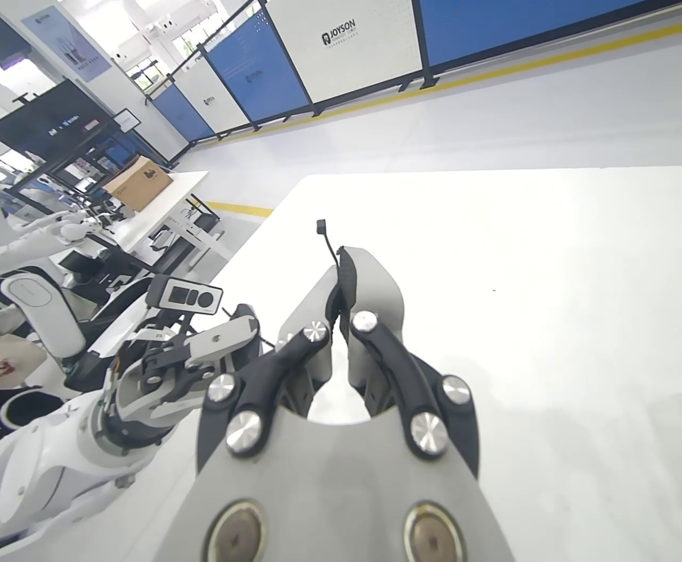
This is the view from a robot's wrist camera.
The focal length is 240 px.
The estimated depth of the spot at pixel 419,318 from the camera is 320 mm.
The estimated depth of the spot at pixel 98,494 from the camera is 225 mm.
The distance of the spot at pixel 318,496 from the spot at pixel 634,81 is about 2075 mm.
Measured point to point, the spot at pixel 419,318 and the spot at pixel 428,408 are 268 mm apart.
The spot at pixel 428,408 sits 63 mm from the camera.
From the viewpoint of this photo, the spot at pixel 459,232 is 367 mm away.
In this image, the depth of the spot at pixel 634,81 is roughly 1200 mm.
